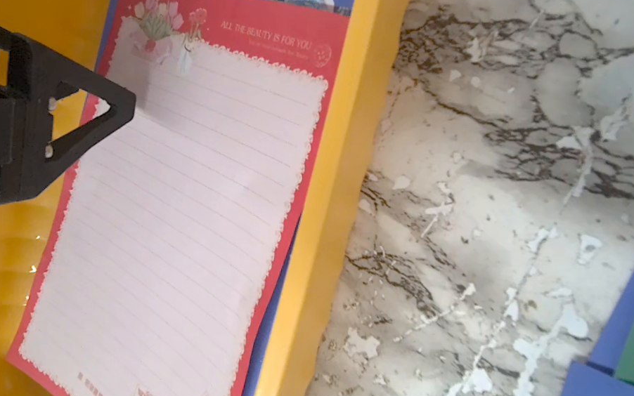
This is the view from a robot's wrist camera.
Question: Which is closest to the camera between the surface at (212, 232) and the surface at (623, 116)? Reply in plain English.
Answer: Between the surface at (623, 116) and the surface at (212, 232), the nearer to the camera turns out to be the surface at (623, 116).

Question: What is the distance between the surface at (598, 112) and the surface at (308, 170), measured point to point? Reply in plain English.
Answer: The direct distance between the surface at (598, 112) and the surface at (308, 170) works out to 11 centimeters.

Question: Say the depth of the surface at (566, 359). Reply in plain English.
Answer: From the lens, the surface at (566, 359) is about 18 centimeters away.

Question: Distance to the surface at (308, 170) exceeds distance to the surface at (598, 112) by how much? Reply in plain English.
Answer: How much farther the surface at (308, 170) is than the surface at (598, 112) from the camera: 4 centimeters.

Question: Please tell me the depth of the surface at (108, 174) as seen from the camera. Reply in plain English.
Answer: The z-distance from the camera to the surface at (108, 174) is 28 centimeters.

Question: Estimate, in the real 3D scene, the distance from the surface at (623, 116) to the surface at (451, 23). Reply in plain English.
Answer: Measured point to point, the surface at (623, 116) and the surface at (451, 23) are 7 centimeters apart.

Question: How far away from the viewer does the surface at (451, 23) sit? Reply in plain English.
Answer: From the viewpoint of this photo, the surface at (451, 23) is 20 centimeters away.

